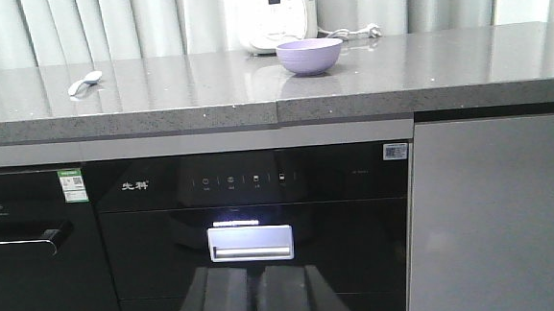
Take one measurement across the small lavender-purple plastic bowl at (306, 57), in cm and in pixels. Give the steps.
True size: about 11.8 cm
Endpoints: (277, 57), (338, 57)
Apparent size = 338 - 277 = 61 px
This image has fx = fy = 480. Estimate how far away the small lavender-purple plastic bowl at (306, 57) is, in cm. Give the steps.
Depth = focal length * true size / apparent size = 480 * 11.8 / 61 = 92.9 cm
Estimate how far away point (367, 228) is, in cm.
89.4
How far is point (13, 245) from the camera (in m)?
0.922
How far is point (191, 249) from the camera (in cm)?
94.9
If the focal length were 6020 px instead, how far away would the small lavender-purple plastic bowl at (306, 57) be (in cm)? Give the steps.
Depth = focal length * true size / apparent size = 6020 * 11.8 / 61 = 1164.5 cm
